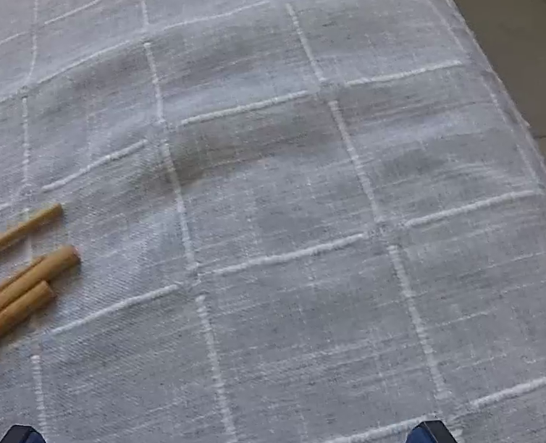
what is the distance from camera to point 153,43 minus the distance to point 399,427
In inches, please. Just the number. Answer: 3.8
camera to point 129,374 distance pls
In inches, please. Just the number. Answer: 6.5
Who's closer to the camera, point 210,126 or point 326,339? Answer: point 326,339
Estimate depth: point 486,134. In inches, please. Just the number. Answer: 7.8
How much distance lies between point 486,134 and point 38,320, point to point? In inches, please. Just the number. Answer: 7.8
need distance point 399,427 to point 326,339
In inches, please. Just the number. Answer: 1.5
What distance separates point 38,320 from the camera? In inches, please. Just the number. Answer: 7.0
